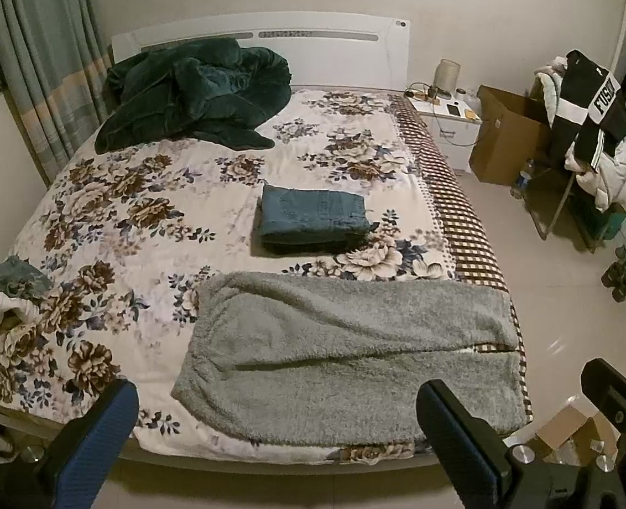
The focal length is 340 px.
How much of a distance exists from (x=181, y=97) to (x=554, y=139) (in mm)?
2036

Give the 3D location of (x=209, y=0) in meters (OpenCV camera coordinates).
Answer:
(-0.539, -1.482, 1.498)

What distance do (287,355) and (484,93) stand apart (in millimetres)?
2223

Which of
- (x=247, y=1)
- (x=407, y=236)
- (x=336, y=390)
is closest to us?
(x=336, y=390)

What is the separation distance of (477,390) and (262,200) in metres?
0.791

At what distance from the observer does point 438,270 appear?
95.4 cm

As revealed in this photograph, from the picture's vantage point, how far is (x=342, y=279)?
35.68 inches

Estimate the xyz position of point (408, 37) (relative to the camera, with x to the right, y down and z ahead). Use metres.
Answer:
(0.616, -1.327, 1.727)

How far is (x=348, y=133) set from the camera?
1.481 metres

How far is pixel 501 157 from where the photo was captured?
79.54 inches

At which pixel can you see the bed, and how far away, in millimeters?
(140,217), 1051 millimeters

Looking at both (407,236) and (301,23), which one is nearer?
(407,236)

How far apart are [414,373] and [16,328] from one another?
1.147 metres

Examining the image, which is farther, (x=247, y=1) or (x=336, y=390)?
(x=247, y=1)

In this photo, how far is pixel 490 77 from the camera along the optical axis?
1957 mm

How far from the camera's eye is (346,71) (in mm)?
1861

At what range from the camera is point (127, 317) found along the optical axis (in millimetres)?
805

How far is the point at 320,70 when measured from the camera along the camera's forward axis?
1.850 m
